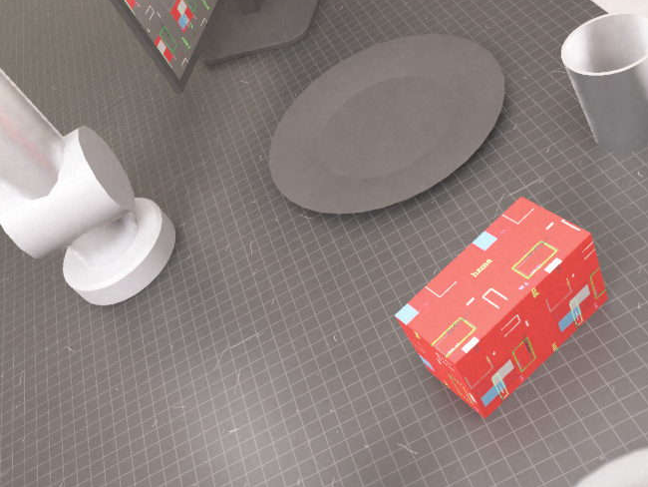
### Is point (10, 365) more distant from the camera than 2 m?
No

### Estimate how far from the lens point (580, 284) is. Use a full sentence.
The range from the camera to point (580, 284) is 0.534 m.

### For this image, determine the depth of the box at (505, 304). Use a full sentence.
Measured from the camera, the box at (505, 304) is 0.503 m away.

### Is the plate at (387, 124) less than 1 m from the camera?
Yes

